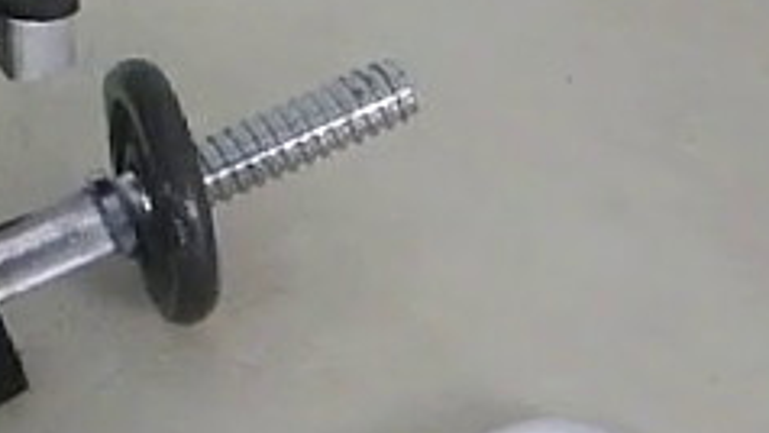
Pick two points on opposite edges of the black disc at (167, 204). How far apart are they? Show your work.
Real size ~ 8.3 cm
Opposite edges: (132, 63), (196, 320)
Size in the image = sqrt((196 - 132)**2 + (320 - 63)**2) = 265 px
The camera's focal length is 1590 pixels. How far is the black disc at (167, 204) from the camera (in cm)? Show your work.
Distance = focal length * real size / size in the image = 1590 * 8.3 / 265 = 49.8 cm
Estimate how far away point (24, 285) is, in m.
0.510
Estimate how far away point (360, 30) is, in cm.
66.8
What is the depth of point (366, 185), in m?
0.610
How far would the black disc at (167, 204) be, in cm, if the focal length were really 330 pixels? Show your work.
Distance = focal length * real size / size in the image = 330 * 8.3 / 265 = 10.3 cm
